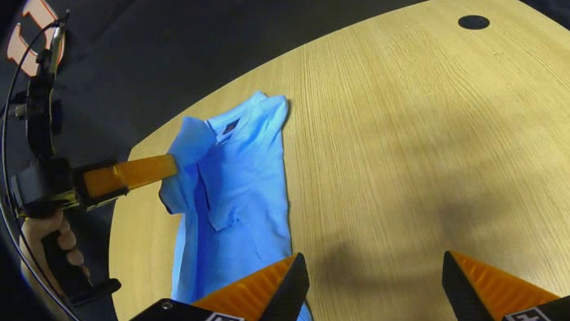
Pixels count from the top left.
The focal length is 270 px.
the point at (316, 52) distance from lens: 46.1cm.
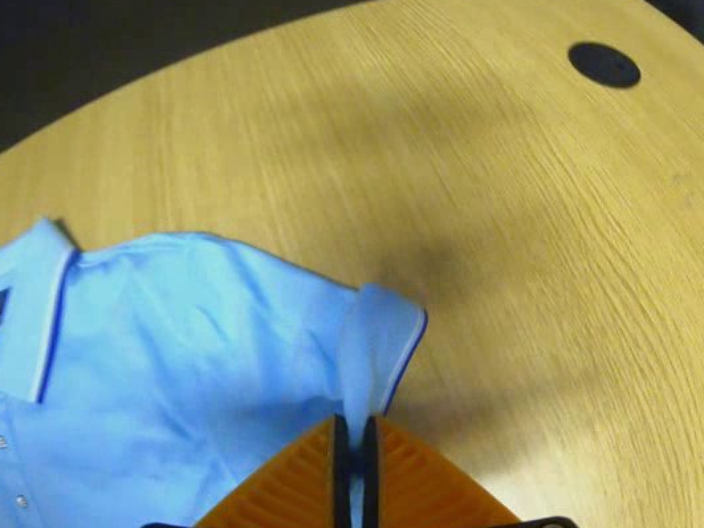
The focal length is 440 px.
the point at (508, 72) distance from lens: 22.5cm.
